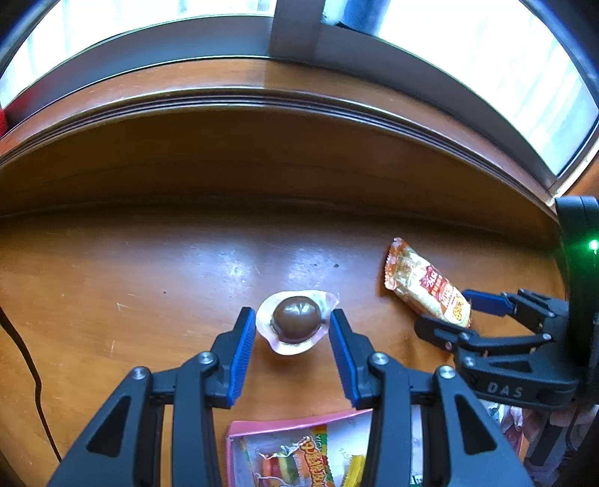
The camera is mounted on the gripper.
Of pixel column 227, row 346 and pixel column 375, row 313, the lower depth value goes to pixel column 227, row 346.
As the crow flies, pixel column 271, row 144 to pixel column 173, row 133 is 67 mm.
In this photo, of pixel column 383, row 263 and pixel column 173, row 133, the more distant one is pixel column 383, row 263.
In this photo, of pixel column 271, row 144 and pixel column 413, row 203, the more distant one is pixel column 413, row 203.
Measured from the camera, pixel column 413, row 136 is 138 mm away.
